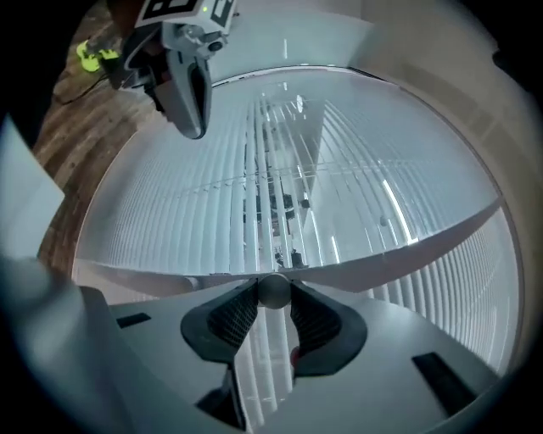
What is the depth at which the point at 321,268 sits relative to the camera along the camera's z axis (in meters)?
0.11

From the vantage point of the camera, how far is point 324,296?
2.92 inches

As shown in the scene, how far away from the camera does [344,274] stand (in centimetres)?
10.6

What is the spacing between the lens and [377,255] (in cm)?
10.9

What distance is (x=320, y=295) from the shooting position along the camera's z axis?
77 mm

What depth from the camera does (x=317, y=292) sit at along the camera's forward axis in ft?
0.27

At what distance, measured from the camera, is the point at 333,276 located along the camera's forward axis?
0.11m

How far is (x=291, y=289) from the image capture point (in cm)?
10.3

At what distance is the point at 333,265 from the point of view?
112 mm
